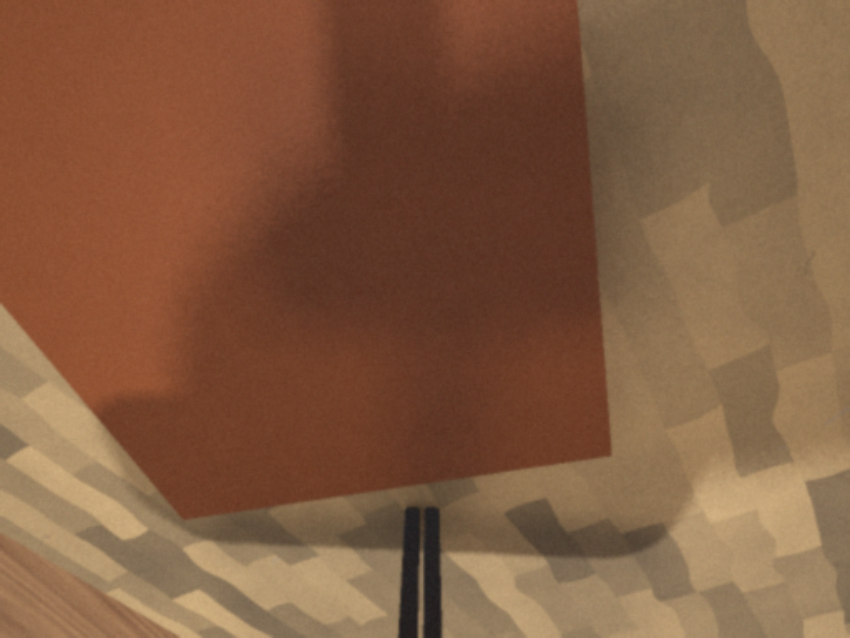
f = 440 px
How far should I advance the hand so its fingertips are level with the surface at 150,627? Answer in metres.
0.005 metres
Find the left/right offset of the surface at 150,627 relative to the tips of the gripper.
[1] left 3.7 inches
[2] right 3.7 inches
[1] left 3.7 inches
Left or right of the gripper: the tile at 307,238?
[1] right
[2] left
[2] left
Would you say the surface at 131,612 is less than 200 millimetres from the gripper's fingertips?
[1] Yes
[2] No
[1] Yes
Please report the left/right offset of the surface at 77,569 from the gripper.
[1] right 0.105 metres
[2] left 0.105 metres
[2] left 0.105 metres
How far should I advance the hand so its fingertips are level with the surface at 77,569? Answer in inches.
0.2 inches
